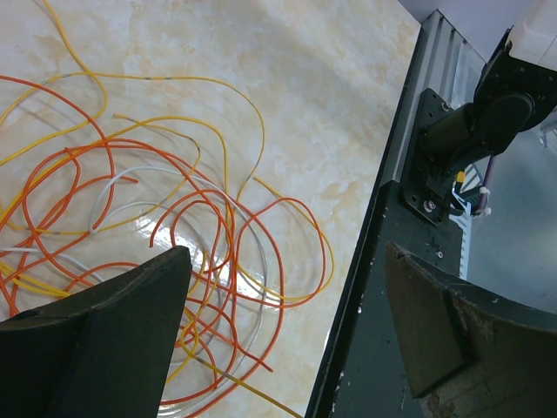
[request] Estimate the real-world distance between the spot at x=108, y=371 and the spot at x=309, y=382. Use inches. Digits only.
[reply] 7.7
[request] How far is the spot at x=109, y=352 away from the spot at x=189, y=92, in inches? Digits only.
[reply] 9.1
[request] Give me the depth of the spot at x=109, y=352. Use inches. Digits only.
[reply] 3.2
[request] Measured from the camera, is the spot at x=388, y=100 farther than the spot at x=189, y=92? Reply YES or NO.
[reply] YES.
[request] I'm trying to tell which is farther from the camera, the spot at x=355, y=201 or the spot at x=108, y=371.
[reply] spot at x=355, y=201
